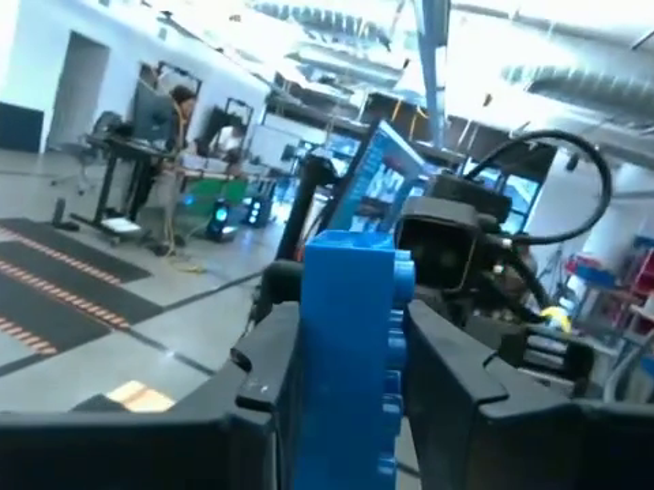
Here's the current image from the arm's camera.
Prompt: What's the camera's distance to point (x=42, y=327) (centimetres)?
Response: From where the picture was taken, point (x=42, y=327) is about 240.7 centimetres away.

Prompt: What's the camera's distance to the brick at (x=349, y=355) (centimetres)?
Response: From where the picture was taken, the brick at (x=349, y=355) is about 9.4 centimetres away.

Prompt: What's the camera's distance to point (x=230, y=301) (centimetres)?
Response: From where the picture was taken, point (x=230, y=301) is about 368.8 centimetres away.

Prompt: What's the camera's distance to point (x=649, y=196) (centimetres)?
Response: From where the picture was taken, point (x=649, y=196) is about 446.5 centimetres away.

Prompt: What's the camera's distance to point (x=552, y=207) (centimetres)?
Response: From where the picture was taken, point (x=552, y=207) is about 469.6 centimetres away.

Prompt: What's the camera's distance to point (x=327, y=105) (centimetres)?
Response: From where the picture was taken, point (x=327, y=105) is about 533.1 centimetres away.

